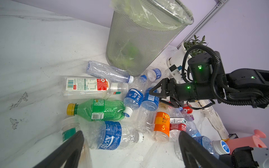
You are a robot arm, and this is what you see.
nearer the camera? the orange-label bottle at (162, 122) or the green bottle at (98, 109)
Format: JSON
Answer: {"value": "green bottle"}
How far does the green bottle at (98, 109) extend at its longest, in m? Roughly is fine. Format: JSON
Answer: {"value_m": 0.16}
